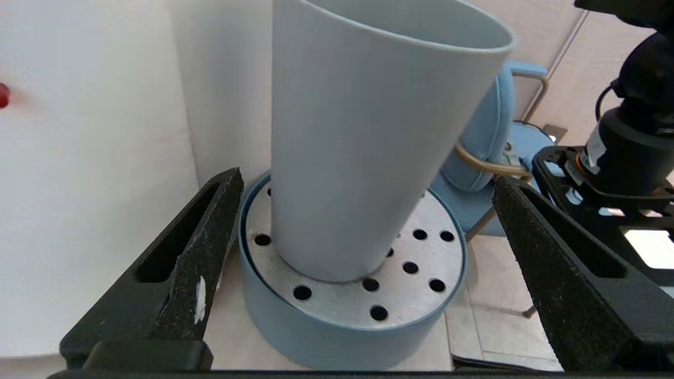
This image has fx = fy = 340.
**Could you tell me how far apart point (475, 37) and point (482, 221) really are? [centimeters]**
about 73.8 centimeters

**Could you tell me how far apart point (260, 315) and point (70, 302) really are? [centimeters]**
about 7.7 centimeters

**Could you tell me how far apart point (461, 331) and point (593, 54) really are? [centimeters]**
about 98.0 centimeters

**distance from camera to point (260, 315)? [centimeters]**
about 16.9 centimeters

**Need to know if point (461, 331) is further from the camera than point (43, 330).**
yes

